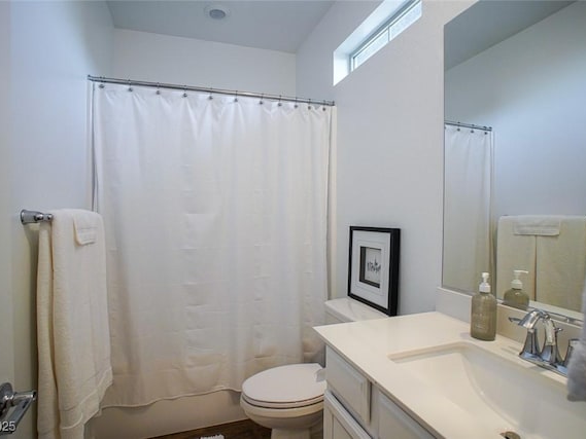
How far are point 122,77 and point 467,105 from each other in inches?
92.1

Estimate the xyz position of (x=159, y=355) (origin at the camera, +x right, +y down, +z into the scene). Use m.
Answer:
(-0.79, 0.80, 1.68)

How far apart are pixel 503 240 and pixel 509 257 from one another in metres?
0.06

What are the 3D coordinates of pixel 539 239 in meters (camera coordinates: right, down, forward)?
(0.73, 0.06, 0.87)

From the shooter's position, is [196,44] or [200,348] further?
[196,44]

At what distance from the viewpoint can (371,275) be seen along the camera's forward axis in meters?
1.55

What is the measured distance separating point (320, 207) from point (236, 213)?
0.56m

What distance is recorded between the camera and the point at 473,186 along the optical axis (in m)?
1.07

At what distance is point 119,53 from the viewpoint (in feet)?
7.09

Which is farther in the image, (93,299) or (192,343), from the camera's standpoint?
(192,343)

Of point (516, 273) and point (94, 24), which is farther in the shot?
point (94, 24)

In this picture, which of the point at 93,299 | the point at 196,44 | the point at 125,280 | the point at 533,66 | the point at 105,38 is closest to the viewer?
the point at 533,66

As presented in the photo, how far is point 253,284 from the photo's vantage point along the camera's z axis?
1839mm

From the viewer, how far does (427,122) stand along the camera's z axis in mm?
1228

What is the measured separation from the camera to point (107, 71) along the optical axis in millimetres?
1969

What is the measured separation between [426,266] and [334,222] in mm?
809

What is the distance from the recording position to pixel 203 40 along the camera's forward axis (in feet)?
7.66

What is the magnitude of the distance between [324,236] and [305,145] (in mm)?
628

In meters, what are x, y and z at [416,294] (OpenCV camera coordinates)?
(0.55, 0.34, 1.30)

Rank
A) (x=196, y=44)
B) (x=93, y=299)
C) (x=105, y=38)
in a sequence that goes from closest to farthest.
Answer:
(x=93, y=299)
(x=105, y=38)
(x=196, y=44)

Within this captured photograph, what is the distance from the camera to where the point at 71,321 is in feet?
3.18

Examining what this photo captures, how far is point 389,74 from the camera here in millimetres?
1426

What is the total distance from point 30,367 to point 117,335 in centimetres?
72
